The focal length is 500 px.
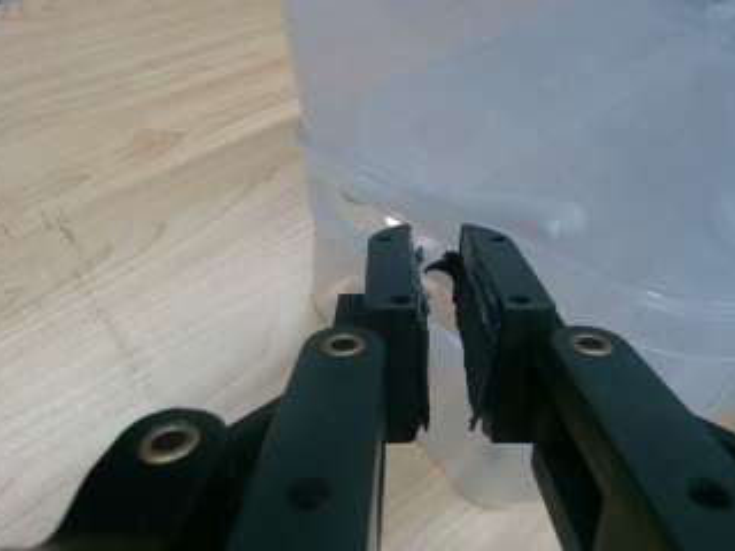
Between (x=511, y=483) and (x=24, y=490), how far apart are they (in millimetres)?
234

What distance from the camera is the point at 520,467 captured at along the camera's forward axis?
266 millimetres

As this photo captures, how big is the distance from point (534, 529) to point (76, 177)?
338mm

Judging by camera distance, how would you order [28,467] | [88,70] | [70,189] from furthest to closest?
[88,70] > [70,189] > [28,467]

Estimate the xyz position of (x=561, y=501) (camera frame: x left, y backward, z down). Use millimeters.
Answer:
(-27, -68, 32)

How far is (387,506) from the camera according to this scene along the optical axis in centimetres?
24.9

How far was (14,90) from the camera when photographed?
354mm

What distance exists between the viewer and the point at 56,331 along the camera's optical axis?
27.4cm

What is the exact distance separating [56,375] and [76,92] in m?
0.207

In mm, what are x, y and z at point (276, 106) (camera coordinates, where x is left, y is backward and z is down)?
(67, -378, -127)

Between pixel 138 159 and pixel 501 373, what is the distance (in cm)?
32.1

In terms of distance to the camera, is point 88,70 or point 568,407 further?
point 88,70

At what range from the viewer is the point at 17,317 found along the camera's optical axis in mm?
276

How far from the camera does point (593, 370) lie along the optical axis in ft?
0.221

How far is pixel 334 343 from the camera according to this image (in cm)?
7.8

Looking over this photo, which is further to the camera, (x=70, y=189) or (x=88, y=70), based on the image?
(x=88, y=70)

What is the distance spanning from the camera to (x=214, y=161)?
344 mm

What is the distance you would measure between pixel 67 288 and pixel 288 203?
13.5cm

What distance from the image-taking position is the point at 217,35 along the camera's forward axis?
1.344 feet

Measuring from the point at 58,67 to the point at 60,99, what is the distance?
3.3cm

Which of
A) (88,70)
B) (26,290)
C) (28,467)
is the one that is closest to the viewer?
(28,467)

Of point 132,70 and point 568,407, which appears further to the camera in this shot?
point 132,70

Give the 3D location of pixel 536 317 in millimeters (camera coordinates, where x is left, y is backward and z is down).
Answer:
(-28, -81, 7)
